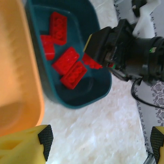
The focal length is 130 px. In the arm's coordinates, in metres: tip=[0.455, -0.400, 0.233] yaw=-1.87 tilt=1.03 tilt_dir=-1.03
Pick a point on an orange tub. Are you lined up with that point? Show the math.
Orange tub: pixel (14, 68)
Where the gripper would land if it went straight down: (13, 121)
Offset right in the image ≈ -0.011 m
Offset up in the image ≈ 0.093 m
Image right, in the arm's axes = (cos(yaw), sin(yaw)) = (cos(-1.87), sin(-1.87)) = (-0.295, -0.956)
Image up, in the arm's axes = (-sin(yaw), cos(yaw)) = (0.956, -0.295)
Move = offset right × image right + offset up × image up = -0.011 × (-0.295, -0.956) + 0.093 × (0.956, -0.295) = (0.092, -0.017) m
Goal = tip + move = (0.455, -0.400) + (0.092, -0.017) = (0.547, -0.417) m
Length of the move = √(0.092² + (-0.017)²) = 0.094 m
Lined up (within 0.02 m)? 0.094 ≥ 0.02, so no
